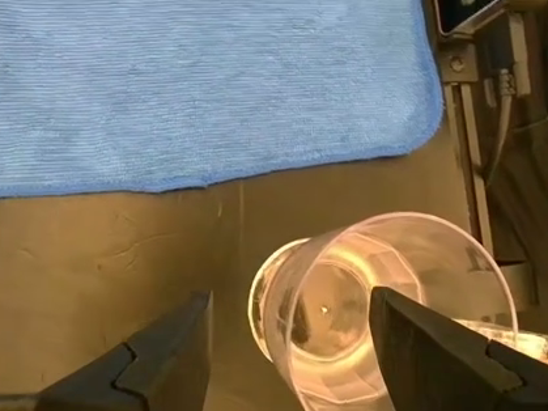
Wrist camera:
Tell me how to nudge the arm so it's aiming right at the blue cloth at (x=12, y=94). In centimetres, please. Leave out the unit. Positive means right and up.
-11.3, 5.1

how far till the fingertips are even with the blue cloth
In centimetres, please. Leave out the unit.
8.9

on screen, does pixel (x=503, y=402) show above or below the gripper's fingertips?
below

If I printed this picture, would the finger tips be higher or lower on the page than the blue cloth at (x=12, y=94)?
lower

